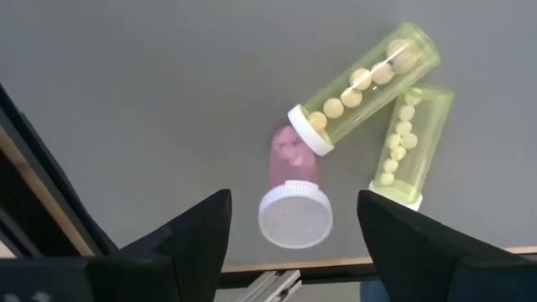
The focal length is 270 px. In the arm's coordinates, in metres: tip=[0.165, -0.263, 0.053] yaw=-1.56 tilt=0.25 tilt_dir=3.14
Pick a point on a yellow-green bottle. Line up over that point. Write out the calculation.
Yellow-green bottle: at (401, 59)
Where the gripper would land: (291, 159)
Offset right in the image ≈ 0.045 m
Offset up in the image ≈ 0.046 m
Image right, in the arm's axes = (cos(yaw), sin(yaw)) = (cos(-1.56), sin(-1.56)) = (0.011, -1.000)
Image up, in the arm's axes = (-sin(yaw), cos(yaw)) = (1.000, 0.011)
Move = offset right * image right + offset up * image up = 0.045 * (0.011, -1.000) + 0.046 * (1.000, 0.011) = (0.046, -0.044) m
Target = tip + move = (0.165, -0.263) + (0.046, -0.044) = (0.211, -0.307) m
Length of the move = sqrt(0.046^2 + (-0.044)^2) = 0.064 m
Lined up before moving (within 0.02 m)? 0.064 >= 0.02, so no
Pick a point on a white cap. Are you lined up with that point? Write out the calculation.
White cap: at (310, 137)
Where the gripper would land: (291, 159)
Offset right in the image ≈ 0.007 m
Offset up in the image ≈ 0.016 m
Image right, in the arm's axes = (cos(yaw), sin(yaw)) = (cos(-1.56), sin(-1.56)) = (0.011, -1.000)
Image up, in the arm's axes = (-sin(yaw), cos(yaw)) = (1.000, 0.011)
Move = offset right * image right + offset up * image up = 0.007 * (0.011, -1.000) + 0.016 * (1.000, 0.011) = (0.016, -0.007) m
Target = tip + move = (0.165, -0.263) + (0.016, -0.007) = (0.181, -0.270) m
Length of the move = sqrt(0.016^2 + (-0.007)^2) = 0.017 m
Lined up (within 0.02 m)? 0.017 < 0.02, so yes
